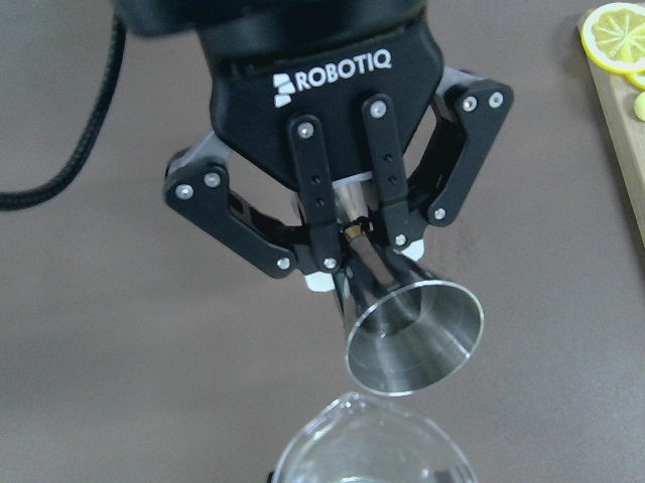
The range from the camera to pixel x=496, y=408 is 12.2 inches.
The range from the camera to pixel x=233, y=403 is 12.2 inches.
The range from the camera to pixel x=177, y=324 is 12.5 inches.
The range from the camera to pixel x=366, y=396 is 12.2 inches.
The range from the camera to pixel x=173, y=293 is 12.7 inches.
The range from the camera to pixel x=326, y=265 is 7.0 inches.
